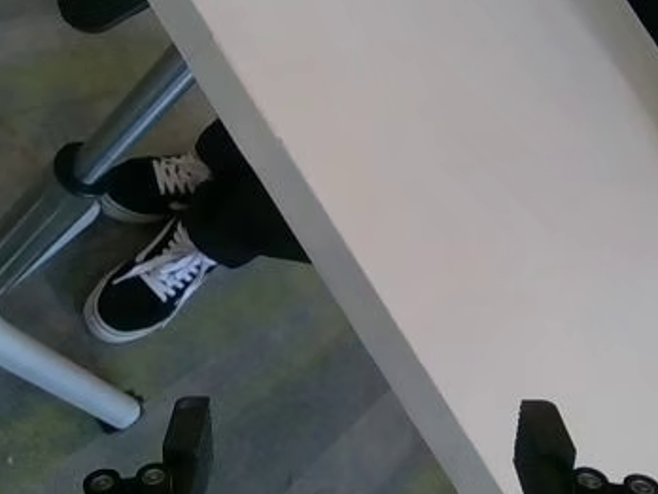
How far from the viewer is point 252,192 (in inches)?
37.88

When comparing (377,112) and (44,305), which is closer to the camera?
(377,112)

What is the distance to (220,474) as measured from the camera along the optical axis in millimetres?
1064

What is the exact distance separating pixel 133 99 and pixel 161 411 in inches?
24.69

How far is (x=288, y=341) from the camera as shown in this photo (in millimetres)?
1237

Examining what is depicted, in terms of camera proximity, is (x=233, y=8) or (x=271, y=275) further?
(x=271, y=275)

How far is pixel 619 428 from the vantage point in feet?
0.892

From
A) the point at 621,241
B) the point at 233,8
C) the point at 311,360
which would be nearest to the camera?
the point at 233,8

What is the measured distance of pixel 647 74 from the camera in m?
0.464

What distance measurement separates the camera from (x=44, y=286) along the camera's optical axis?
998 mm

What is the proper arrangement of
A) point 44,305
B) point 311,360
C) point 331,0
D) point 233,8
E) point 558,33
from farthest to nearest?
point 311,360 → point 44,305 → point 558,33 → point 331,0 → point 233,8

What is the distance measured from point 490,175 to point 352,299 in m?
0.094

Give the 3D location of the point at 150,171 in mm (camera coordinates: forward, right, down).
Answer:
(1112, -268, -114)

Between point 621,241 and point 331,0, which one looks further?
point 621,241

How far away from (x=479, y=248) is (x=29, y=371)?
0.732 m

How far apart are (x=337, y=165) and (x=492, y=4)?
0.174m

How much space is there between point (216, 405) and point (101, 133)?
2.086ft

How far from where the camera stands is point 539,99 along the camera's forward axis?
0.343 m

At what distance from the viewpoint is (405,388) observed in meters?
0.222

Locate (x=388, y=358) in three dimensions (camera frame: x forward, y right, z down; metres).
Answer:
(0.222, 0.018, 0.033)

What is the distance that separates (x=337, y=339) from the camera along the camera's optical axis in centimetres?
130.9

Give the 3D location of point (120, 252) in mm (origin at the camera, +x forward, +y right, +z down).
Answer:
(1095, -308, 8)

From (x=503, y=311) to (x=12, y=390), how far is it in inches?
32.30
